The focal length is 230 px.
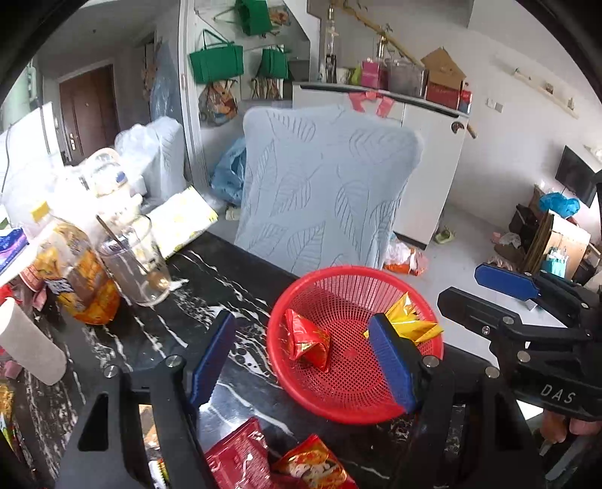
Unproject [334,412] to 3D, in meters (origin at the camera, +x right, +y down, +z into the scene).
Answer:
(0.027, 0.122, 0.146)

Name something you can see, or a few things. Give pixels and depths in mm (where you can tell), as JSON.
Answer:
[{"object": "spoon", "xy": [139, 263], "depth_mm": 235}, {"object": "yellow snack packet", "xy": [408, 320], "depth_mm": 210}, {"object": "red basket", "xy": [339, 275], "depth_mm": 268}, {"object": "orange drink bottle", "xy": [75, 275]}, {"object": "red snack packet", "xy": [307, 340], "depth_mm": 212}, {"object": "dark marbled tabletop", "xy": [162, 331], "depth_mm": 252}]

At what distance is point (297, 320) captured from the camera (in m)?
0.224

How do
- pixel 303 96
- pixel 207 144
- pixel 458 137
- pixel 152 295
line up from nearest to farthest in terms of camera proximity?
pixel 152 295 → pixel 458 137 → pixel 303 96 → pixel 207 144

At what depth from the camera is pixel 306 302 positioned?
0.257 meters

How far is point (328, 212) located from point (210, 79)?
1.629 m

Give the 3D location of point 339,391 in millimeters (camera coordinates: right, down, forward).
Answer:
(42, 143, 208)

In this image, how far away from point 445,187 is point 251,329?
4.671 feet

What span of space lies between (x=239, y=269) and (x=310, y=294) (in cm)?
13.6

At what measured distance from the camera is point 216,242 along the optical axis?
39.0 cm

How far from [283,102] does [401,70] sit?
1001 mm

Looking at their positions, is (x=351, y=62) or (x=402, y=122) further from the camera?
(x=351, y=62)

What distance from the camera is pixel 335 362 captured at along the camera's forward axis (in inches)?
9.28

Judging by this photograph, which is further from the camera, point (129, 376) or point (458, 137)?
point (458, 137)

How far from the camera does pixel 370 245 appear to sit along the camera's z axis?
1.611 ft

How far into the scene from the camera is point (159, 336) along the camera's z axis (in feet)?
0.807

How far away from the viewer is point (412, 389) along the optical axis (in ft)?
0.210

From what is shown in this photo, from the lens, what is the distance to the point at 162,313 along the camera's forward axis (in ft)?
0.895
